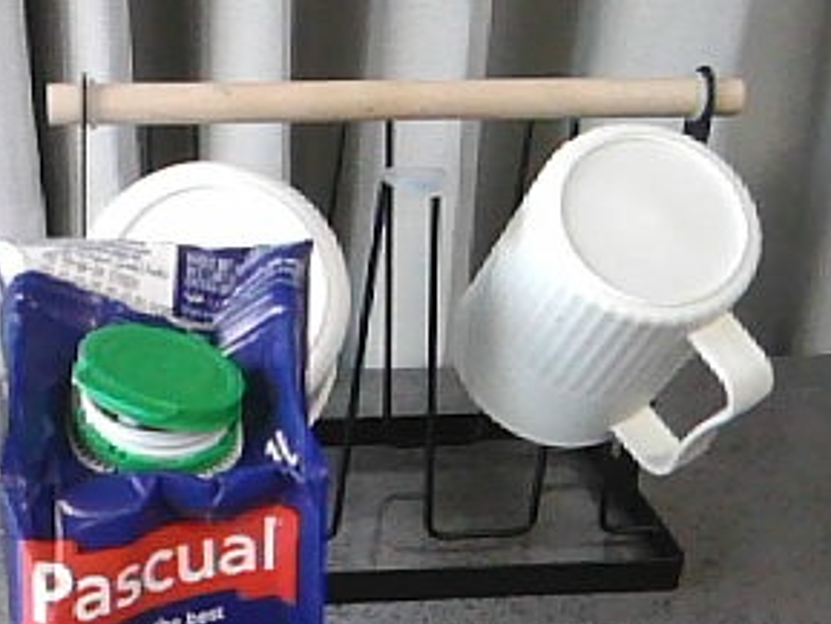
the cup located at <619, 265> real width: 99 mm
measured depth of the cup located at <619, 265>: 446 mm
